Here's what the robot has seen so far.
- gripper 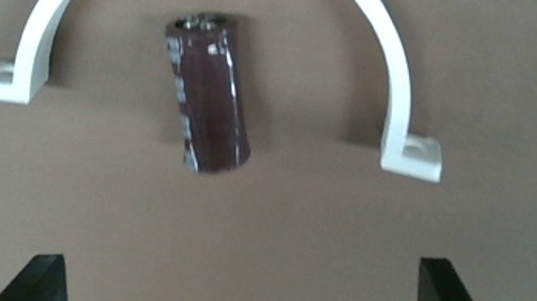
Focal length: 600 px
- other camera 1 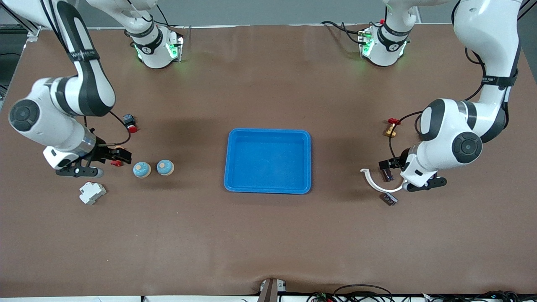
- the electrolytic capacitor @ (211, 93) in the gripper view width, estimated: 1.0 inches
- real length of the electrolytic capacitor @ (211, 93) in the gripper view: 2.6 inches
